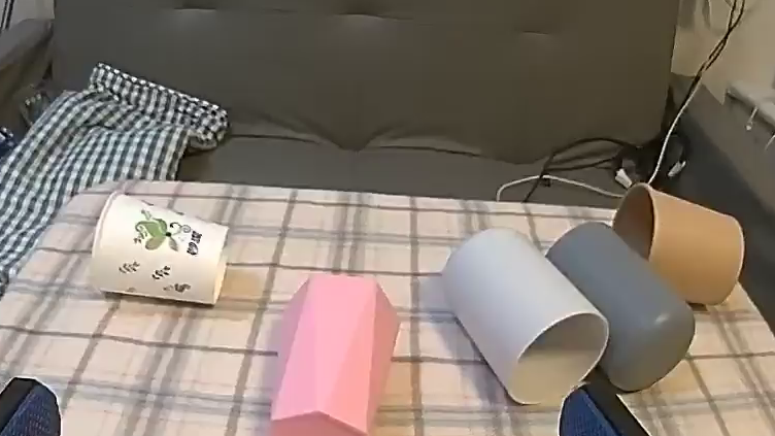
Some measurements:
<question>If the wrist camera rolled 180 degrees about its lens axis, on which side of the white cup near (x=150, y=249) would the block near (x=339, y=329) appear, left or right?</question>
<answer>left</answer>
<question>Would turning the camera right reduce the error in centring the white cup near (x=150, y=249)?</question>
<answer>no</answer>
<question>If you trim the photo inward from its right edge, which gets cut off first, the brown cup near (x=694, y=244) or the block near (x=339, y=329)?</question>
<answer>the brown cup</answer>
